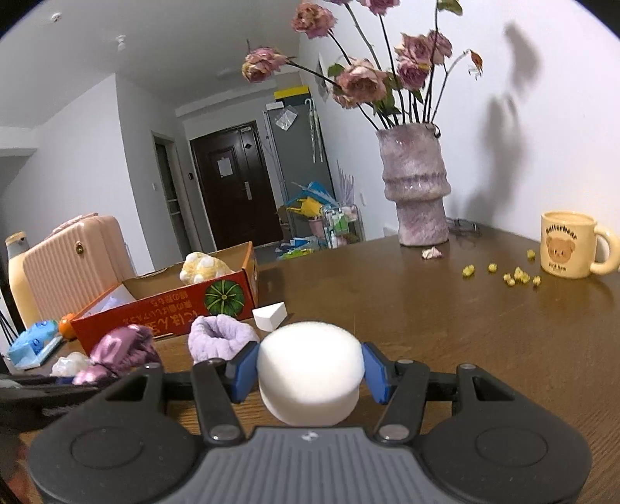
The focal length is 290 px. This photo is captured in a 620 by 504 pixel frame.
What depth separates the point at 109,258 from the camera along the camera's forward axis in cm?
53.4

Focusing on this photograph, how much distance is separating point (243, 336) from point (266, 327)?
9.9cm

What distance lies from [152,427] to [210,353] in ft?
0.630

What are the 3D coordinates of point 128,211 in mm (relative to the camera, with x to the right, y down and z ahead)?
(-1797, -679, 2378)

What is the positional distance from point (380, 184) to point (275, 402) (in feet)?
4.705

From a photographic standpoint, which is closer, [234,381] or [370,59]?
[234,381]

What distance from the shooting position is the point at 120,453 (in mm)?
41

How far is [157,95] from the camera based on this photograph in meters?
2.922

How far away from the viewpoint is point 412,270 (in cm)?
42.4

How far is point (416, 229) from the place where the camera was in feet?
1.714

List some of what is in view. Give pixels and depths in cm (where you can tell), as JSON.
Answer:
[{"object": "purple vase", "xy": [416, 185], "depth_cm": 47.8}, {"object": "bear mug", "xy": [567, 244]}, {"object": "white wedge sponge", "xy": [270, 316], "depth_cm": 34.0}, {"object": "white round sponge", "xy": [310, 372], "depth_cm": 11.9}]

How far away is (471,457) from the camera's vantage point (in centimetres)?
4.3

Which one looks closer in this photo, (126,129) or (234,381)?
(234,381)

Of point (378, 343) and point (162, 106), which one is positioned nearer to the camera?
point (378, 343)

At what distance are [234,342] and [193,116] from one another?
4974mm

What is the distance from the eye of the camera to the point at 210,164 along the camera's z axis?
14.070ft

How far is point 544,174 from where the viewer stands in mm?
358

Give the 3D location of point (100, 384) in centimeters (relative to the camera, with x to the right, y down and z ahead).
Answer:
(-16.0, 8.0, 16.6)
